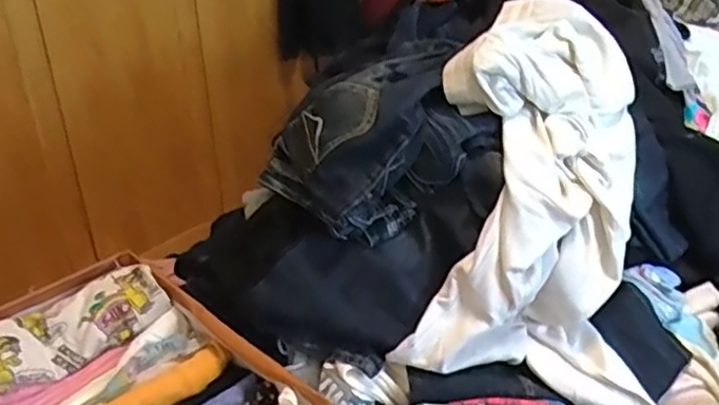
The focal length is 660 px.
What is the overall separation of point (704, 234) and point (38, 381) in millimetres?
990

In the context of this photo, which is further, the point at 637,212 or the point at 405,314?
the point at 637,212

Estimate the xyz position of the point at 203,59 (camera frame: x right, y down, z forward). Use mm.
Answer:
(-427, -393, 1818)

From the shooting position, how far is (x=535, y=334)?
0.866 m

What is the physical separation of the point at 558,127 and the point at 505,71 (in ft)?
0.357

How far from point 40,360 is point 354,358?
15.72 inches

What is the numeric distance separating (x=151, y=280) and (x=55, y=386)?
17.9 cm

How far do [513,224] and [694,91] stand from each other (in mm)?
597

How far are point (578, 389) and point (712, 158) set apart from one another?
434mm

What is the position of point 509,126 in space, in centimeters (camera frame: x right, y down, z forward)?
(19.0, -9.7, 83.3)

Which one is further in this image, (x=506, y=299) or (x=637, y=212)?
(x=637, y=212)

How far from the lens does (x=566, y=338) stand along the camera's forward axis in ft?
2.844

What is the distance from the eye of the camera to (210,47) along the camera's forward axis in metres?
1.813

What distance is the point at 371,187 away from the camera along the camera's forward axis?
80.7cm

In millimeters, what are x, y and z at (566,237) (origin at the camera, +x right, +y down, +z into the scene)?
(258, 44, 818)

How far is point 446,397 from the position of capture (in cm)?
81.6

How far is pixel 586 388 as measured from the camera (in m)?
0.843

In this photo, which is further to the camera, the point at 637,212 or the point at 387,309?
the point at 637,212

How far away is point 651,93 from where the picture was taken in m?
1.002

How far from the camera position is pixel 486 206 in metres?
0.828

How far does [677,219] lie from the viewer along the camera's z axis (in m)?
1.013
